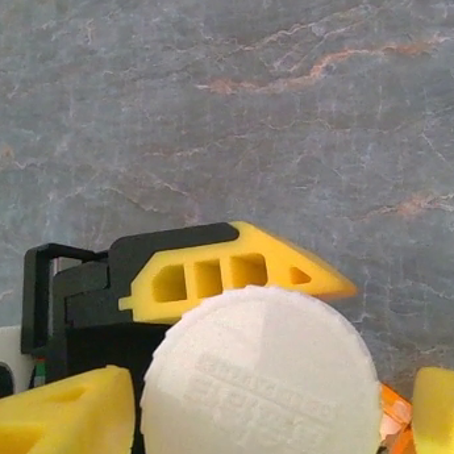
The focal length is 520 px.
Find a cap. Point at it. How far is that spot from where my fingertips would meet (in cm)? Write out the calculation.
Where the fingertips would meet: at (273, 391), depth ~ 9.3 cm
Cap: at (263, 402), depth ~ 8.4 cm
Ahead = object depth - fingertip depth = 8.4 - 9.3 = -0.9 cm
Right of the fingertips ~ -0.2 cm
Down from the fingertips ~ -0.2 cm
Straight-line distance = sqrt(ahead**2 + right**2 + down**2) = sqrt((-0.9)**2 + (-0.2)**2 + (-0.2)**2) = 0.9 cm
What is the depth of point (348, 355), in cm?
8.5
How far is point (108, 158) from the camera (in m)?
0.424
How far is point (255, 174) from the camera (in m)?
0.361
